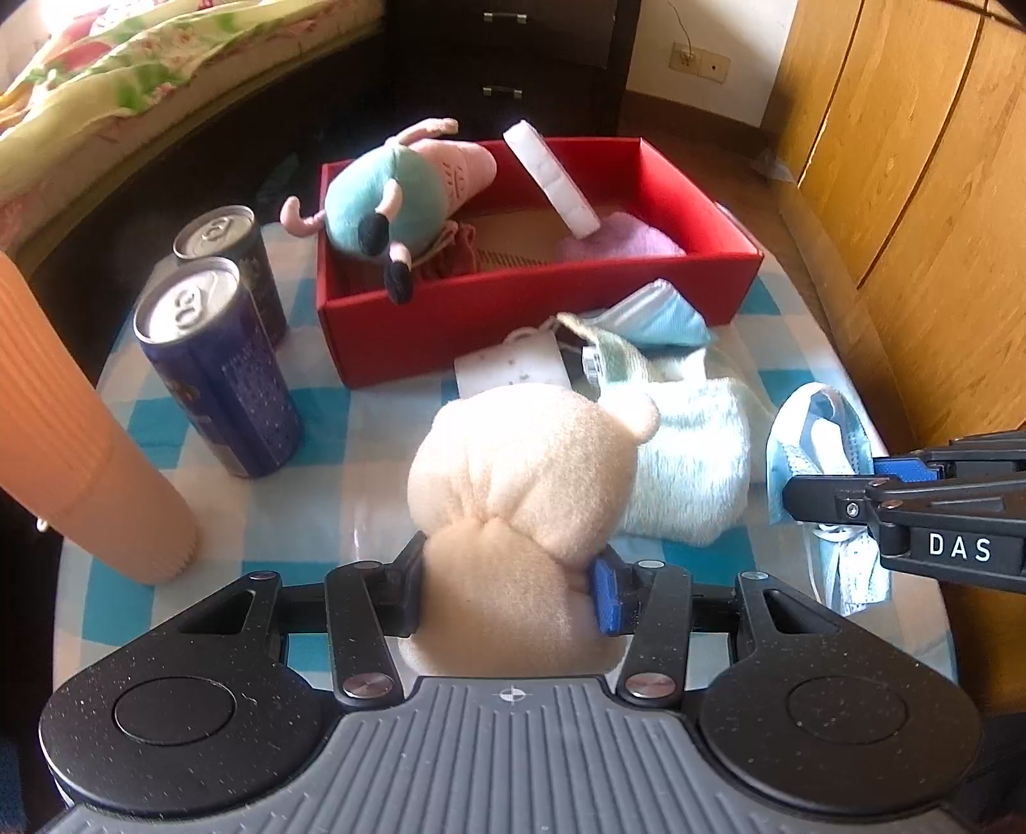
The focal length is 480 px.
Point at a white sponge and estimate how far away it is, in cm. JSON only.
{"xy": [513, 369], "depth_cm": 25.1}
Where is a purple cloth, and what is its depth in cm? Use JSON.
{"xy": [622, 244], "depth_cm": 32.3}
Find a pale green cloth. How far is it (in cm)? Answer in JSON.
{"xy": [693, 462], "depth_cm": 22.2}
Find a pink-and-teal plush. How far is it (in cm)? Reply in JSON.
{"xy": [398, 199], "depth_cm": 21.6}
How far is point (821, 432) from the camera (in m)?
0.154
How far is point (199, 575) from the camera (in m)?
0.203
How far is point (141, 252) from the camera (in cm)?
41.4
